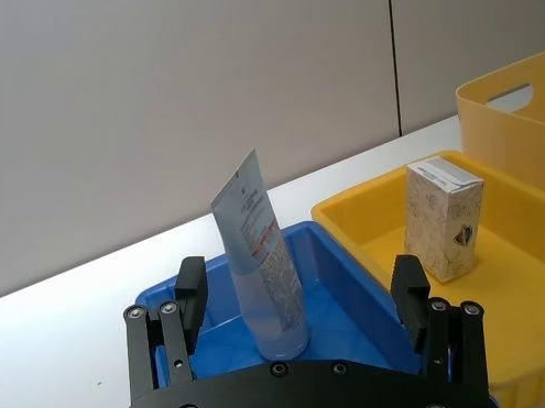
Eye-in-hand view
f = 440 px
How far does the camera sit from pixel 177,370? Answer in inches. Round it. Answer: 5 in
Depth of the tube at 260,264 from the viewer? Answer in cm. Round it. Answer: 28 cm
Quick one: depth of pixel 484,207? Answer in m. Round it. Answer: 0.44 m
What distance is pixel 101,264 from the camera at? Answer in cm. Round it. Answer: 52 cm
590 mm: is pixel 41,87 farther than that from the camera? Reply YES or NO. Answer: NO
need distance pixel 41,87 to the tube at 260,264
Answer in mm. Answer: 305 mm
